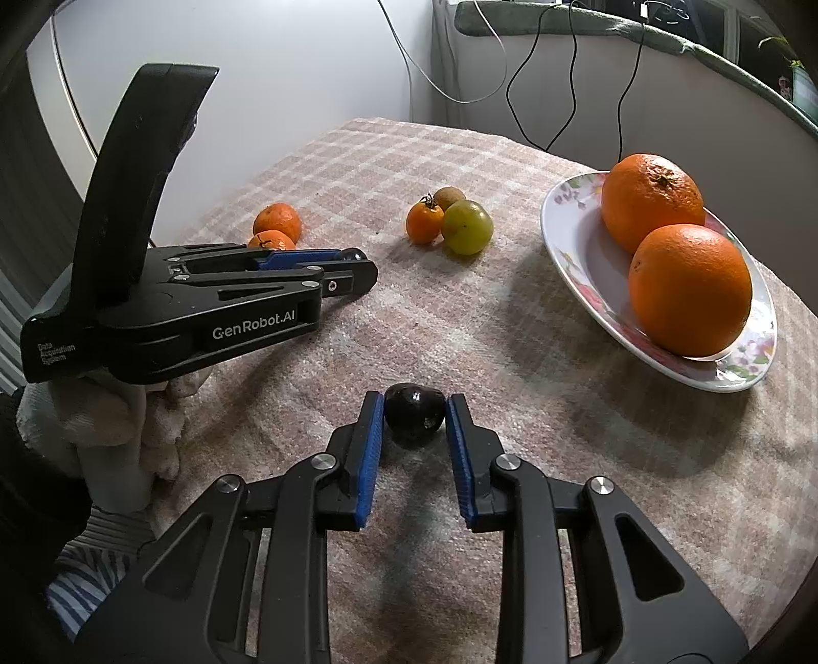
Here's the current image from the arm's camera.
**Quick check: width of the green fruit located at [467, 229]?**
1.3 in

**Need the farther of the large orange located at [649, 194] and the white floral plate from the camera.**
the white floral plate

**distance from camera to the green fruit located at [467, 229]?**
7.0 in

